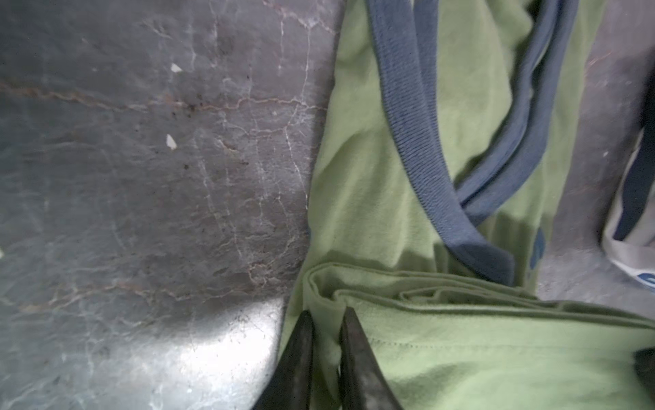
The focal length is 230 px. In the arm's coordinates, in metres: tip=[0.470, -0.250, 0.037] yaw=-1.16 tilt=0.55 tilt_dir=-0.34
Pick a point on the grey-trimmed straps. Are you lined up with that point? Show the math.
Grey-trimmed straps: at (408, 106)
Where the gripper would land: (324, 330)
Gap right in the image ≈ 0.044 m
Gap up in the image ≈ 0.090 m
Image right, in the arm's axes = (cos(yaw), sin(yaw)) = (cos(-1.16), sin(-1.16)) = (0.399, -0.917)
Image up, in the arm's axes = (-sin(yaw), cos(yaw)) = (0.917, 0.399)
Move = gap right × image right + gap up × image up = 0.044 × (0.399, -0.917) + 0.090 × (0.917, 0.399) = (0.100, -0.004) m
Target = tip + move = (0.470, -0.250) + (0.100, -0.004) = (0.570, -0.254) m
Distance to move = √(0.100² + (-0.004)²) = 0.100 m
Lined up (within 0.02 m)? 0.100 ≥ 0.02, so no
